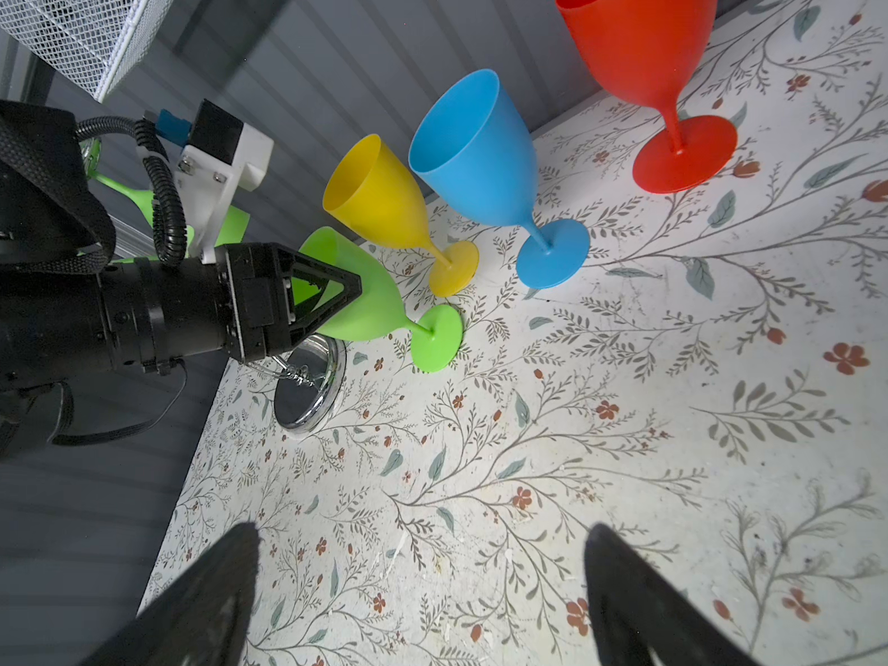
Prompt: If the rule is 'grab the yellow plastic goblet at pixel column 375, row 200 unless it is farther from the camera than the red plastic goblet at pixel column 640, row 40', should the yellow plastic goblet at pixel column 375, row 200 be grabbed?
(A) no
(B) yes
Response: A

Prompt: A curtain is raised over the photo from its bottom edge. Which of the red plastic goblet at pixel column 640, row 40 or the yellow plastic goblet at pixel column 375, row 200 gets covered first?
(A) the red plastic goblet
(B) the yellow plastic goblet
Response: B

Prompt: Would a line sliding down from the top of the photo reach the blue plastic goblet at pixel column 472, row 148 before the red plastic goblet at pixel column 640, row 40?
(A) no
(B) yes
Response: A

Prompt: If the photo is flipped horizontally, on which side of the red plastic goblet at pixel column 640, row 40 would the yellow plastic goblet at pixel column 375, row 200 appear: right or left?
(A) left
(B) right
Response: B

Prompt: If a flash went off at the camera, which object would its light reach last, the yellow plastic goblet at pixel column 375, row 200 or the red plastic goblet at pixel column 640, row 40?
(A) the yellow plastic goblet
(B) the red plastic goblet
Response: A

Prompt: When the yellow plastic goblet at pixel column 375, row 200 is spotted before the red plastic goblet at pixel column 640, row 40 during a straight side-to-side glance across the photo, toward which side, left or right, is the glance moving?
(A) right
(B) left
Response: A

